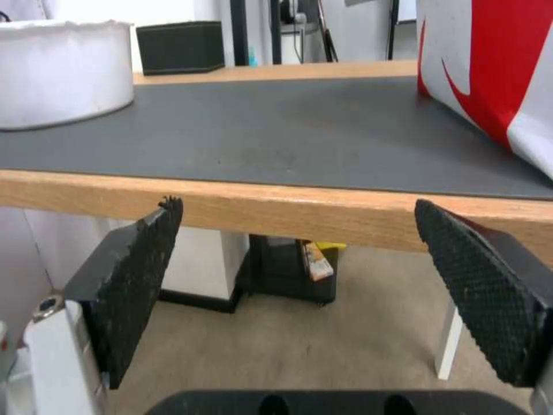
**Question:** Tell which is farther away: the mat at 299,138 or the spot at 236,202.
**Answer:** mat at 299,138

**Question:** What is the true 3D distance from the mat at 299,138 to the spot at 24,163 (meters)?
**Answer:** 0.312

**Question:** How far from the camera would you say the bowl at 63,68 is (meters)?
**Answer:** 0.354

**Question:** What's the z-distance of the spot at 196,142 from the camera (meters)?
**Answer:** 0.325

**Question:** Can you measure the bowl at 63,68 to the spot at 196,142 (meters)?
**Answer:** 0.197

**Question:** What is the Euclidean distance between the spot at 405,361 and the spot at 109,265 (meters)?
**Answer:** 1.102

